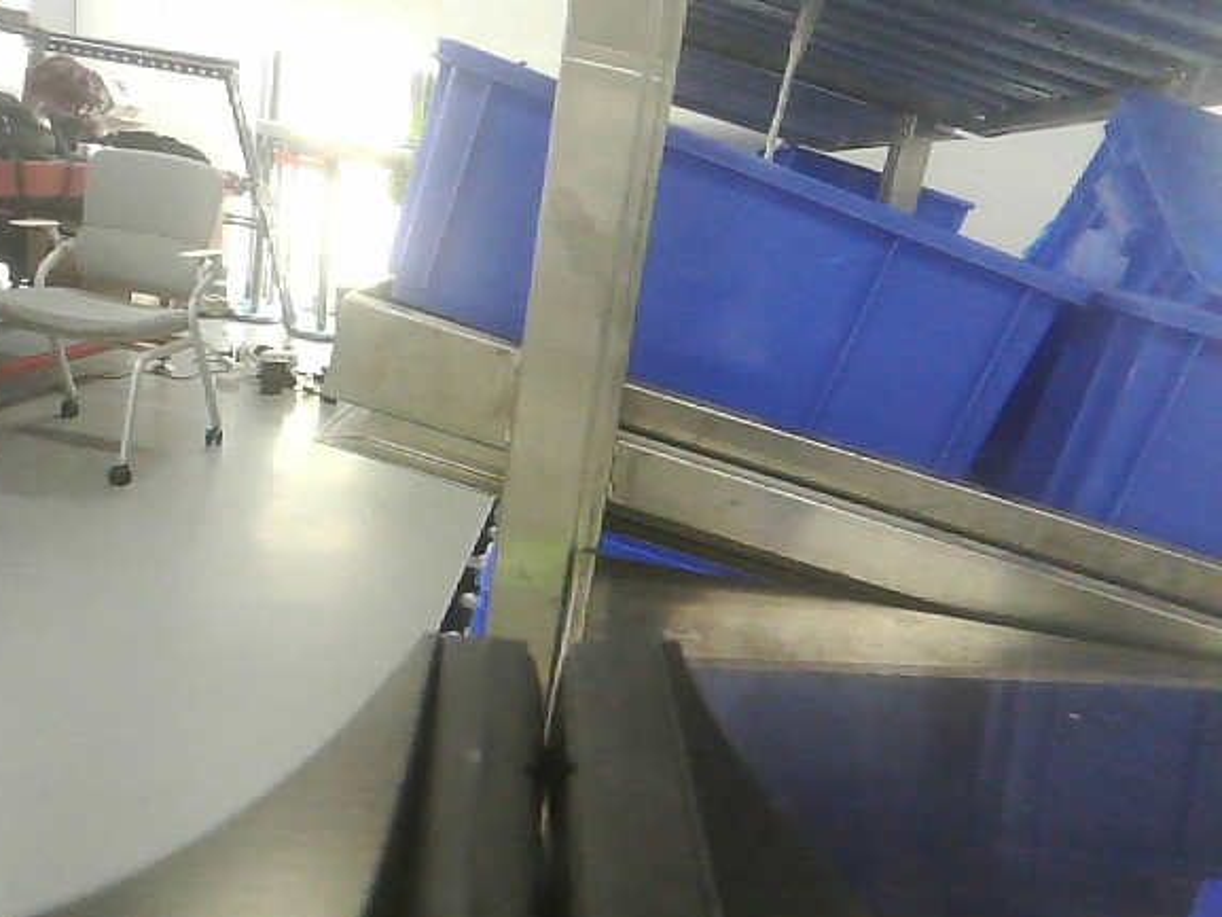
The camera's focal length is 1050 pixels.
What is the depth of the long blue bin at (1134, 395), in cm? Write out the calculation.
Actual span ≈ 14.6 cm
Edge pixels: (1097, 520), (1164, 300)
Span in pixels = √((1164 - 1097)² + (520 - 300)²) = 230 px
Distance = focal length × actual span / span in pixels = 1050 × 14.6 / 230 = 66.7 cm
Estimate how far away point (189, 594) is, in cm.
198.1
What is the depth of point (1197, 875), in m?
0.390
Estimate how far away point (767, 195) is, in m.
0.690
